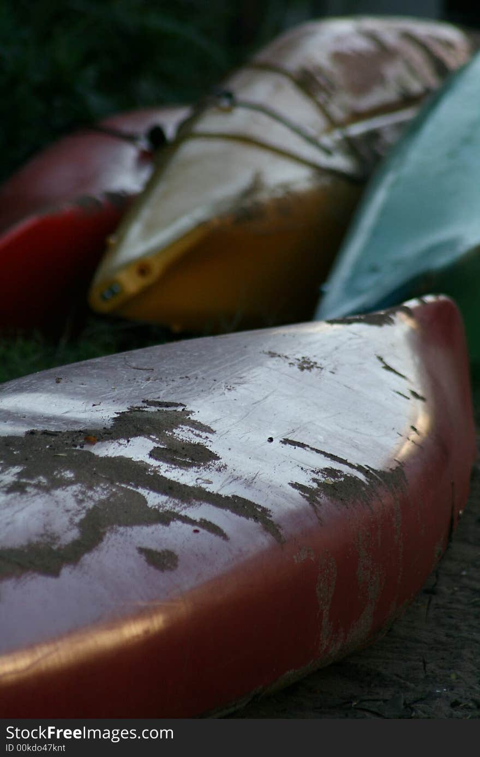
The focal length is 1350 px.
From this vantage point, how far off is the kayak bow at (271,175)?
357 cm
